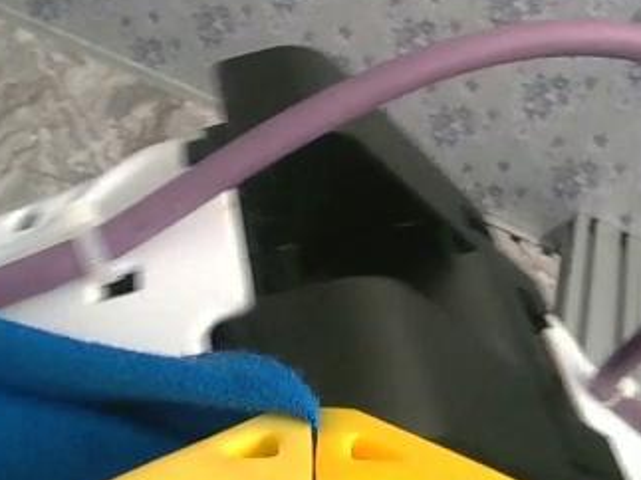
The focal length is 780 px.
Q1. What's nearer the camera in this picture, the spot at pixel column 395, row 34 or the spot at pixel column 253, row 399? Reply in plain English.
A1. Of the spot at pixel column 395, row 34 and the spot at pixel column 253, row 399, the camera is closer to the spot at pixel column 253, row 399.

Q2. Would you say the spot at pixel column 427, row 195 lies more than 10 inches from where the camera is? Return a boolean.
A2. False

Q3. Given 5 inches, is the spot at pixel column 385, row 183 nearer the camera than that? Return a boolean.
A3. False

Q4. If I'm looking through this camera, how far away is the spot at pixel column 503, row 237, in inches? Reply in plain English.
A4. The depth at the spot at pixel column 503, row 237 is 26.2 inches.

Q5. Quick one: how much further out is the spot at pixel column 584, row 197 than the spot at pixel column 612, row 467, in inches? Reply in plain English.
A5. The extra depth of the spot at pixel column 584, row 197 over the spot at pixel column 612, row 467 is 19.2 inches.

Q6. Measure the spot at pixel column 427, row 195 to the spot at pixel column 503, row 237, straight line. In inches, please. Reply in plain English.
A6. The spot at pixel column 503, row 237 lies at a distance from the spot at pixel column 427, row 195 of about 19.4 inches.

